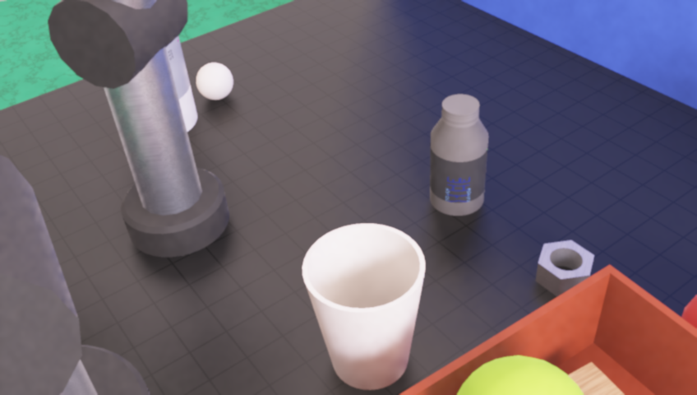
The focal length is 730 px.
* **farther from lens, the ball near (214,81) or the cup near (365,282):** the ball
* **greater camera distance (pixel (110,4), the bottle near (458,157)):** the bottle near (458,157)
* **the nut near (564,258) distance from lens:** 57.7 centimetres
